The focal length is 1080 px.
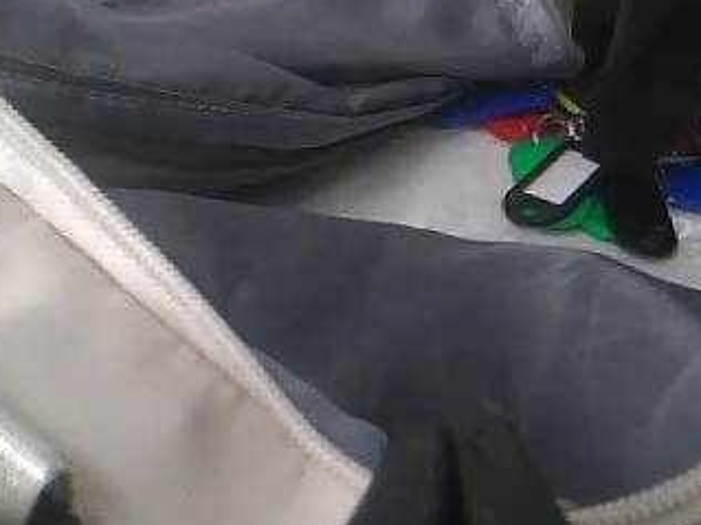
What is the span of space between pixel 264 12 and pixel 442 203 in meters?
0.082

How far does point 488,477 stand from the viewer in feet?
0.328

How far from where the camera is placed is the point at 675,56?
0.267 metres

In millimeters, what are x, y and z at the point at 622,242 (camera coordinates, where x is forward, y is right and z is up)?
(316, 81, 6)

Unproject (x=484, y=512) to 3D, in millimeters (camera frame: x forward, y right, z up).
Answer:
(94, 12, -22)

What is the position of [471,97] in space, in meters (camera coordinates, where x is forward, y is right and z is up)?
(0.379, 0.043, 0.058)

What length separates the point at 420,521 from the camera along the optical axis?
92 mm

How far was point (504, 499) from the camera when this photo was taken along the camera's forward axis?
9.6cm

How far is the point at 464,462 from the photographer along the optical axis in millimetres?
103

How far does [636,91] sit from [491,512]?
0.211 m

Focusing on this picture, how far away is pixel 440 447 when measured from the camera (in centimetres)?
10.7

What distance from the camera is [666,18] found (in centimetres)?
26.0

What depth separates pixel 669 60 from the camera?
26.9cm

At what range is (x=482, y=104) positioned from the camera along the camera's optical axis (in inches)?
14.85
